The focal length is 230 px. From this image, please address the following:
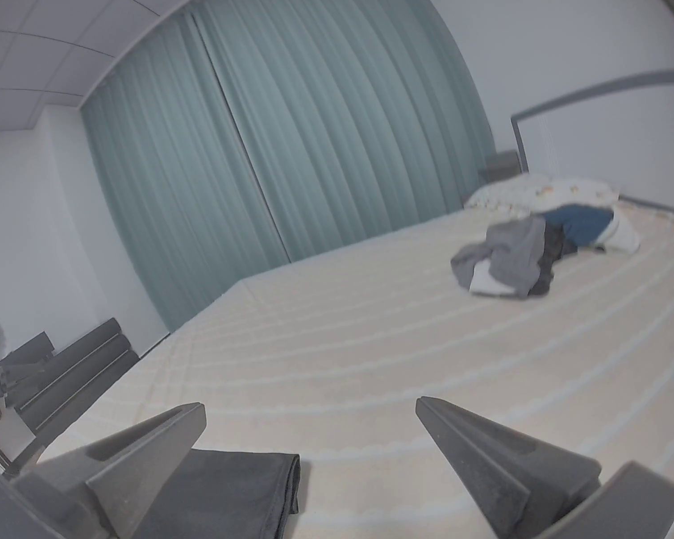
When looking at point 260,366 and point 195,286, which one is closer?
point 260,366

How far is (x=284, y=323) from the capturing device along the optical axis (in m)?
0.62

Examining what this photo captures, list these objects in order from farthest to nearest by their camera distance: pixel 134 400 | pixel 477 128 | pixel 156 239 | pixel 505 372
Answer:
pixel 156 239
pixel 477 128
pixel 134 400
pixel 505 372

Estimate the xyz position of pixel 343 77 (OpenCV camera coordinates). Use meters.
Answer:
(0.078, -1.287, 1.325)

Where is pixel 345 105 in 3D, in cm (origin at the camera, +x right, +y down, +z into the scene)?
(8.2, -109.6, 138.7)

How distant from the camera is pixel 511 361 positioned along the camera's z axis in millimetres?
271

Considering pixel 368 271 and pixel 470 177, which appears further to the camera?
pixel 470 177

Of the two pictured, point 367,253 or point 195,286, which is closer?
point 367,253

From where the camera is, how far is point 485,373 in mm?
272

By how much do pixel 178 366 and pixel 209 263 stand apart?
4.711 feet

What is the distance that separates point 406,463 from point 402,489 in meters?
0.03

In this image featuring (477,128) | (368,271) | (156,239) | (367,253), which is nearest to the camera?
(368,271)

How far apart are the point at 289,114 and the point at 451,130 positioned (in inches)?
43.41

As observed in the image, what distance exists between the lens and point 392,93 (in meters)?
1.35

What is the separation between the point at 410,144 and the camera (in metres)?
1.45

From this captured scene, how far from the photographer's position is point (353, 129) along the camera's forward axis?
4.716ft

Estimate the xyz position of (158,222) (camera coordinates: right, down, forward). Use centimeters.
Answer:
(-157.3, -45.2, 169.4)

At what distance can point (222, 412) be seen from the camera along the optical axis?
1.101 ft

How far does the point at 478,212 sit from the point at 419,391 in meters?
1.09

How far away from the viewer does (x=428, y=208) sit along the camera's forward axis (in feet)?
5.17

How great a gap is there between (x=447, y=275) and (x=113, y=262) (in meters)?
2.62

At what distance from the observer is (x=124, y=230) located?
5.697 feet

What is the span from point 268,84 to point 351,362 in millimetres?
1816
